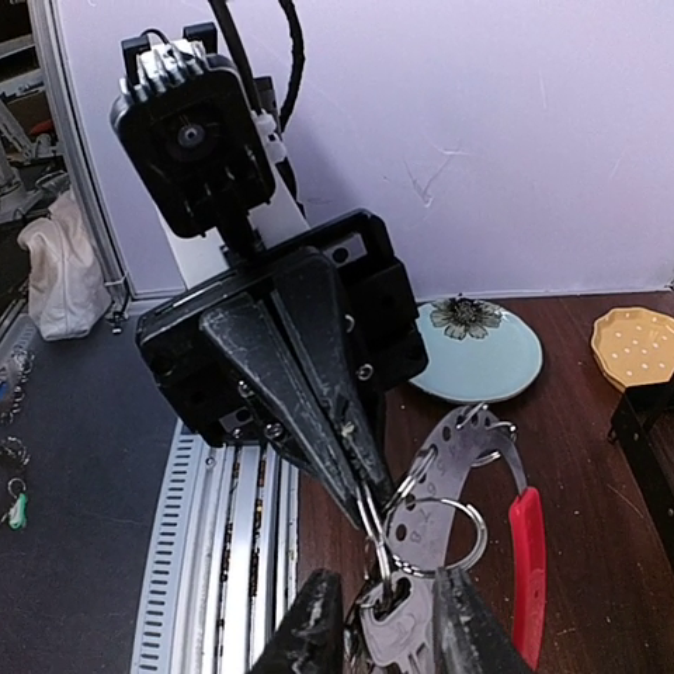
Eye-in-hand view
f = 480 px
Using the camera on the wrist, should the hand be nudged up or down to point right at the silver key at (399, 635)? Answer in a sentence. Seen from the hand camera, aiming at the silver key at (399, 635) calls for a shift down.
